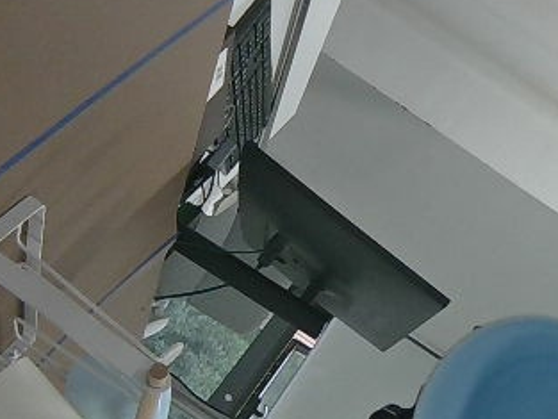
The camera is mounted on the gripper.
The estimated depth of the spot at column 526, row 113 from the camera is 250 centimetres.
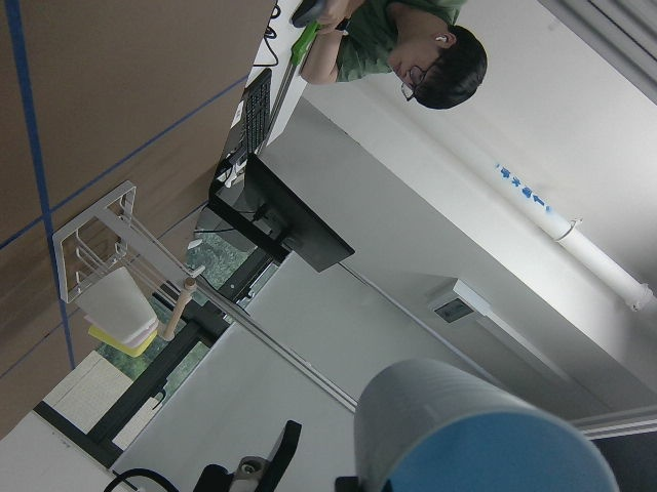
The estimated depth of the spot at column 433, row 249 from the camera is 264 centimetres.
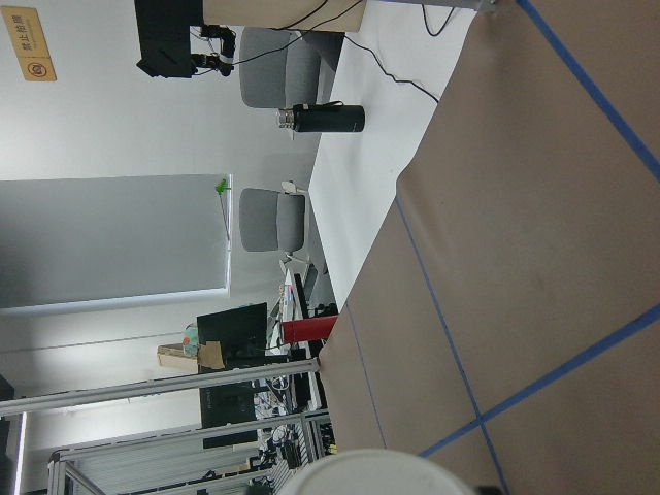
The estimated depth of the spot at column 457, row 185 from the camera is 66 centimetres.
